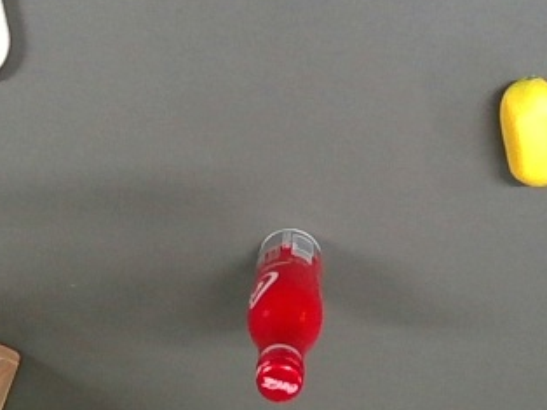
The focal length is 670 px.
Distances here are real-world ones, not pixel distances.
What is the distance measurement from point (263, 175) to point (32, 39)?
0.21 m

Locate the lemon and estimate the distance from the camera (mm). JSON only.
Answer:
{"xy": [533, 129], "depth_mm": 476}

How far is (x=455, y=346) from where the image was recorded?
58.3 centimetres

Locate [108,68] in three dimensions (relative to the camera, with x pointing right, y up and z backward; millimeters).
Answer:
(-127, 106, -525)

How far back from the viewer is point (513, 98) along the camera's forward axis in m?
0.48

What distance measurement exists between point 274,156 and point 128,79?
12.9cm

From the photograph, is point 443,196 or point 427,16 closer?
point 427,16

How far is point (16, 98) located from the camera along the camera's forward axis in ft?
1.76

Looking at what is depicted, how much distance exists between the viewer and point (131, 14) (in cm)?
51.1

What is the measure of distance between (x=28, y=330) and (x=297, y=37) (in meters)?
0.35

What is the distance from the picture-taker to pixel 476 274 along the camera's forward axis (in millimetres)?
562

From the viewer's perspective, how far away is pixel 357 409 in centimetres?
60.8

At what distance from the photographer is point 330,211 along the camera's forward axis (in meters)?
0.55

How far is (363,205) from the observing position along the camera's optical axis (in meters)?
0.55

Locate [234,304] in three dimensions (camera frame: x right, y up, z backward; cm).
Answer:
(-3.3, -8.6, -58.2)

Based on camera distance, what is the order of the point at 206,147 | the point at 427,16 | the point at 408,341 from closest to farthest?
the point at 427,16, the point at 206,147, the point at 408,341

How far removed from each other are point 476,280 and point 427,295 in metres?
0.04

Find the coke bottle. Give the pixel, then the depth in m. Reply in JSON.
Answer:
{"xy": [288, 313], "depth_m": 0.437}

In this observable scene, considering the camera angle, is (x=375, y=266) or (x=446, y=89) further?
(x=375, y=266)
